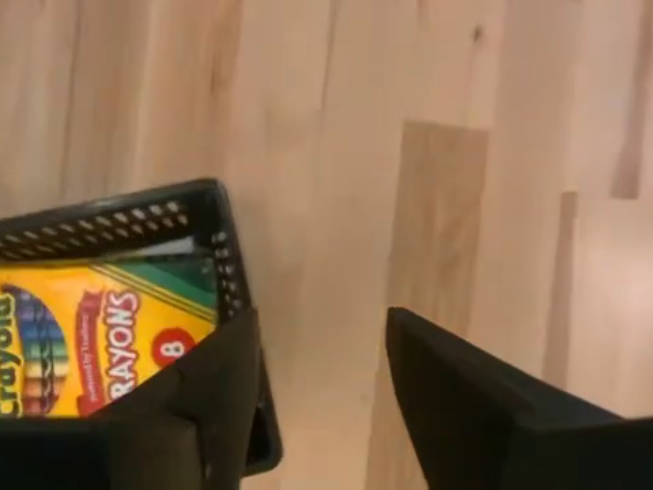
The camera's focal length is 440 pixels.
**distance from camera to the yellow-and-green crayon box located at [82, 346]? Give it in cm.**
16.8 cm

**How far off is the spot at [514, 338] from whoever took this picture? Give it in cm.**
24.3 cm

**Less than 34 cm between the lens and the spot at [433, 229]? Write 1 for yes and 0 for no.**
1

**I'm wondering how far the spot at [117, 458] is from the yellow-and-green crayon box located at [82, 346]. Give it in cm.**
15.9 cm

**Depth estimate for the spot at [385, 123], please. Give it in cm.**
23.0 cm

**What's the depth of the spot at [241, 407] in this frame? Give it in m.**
0.080 m

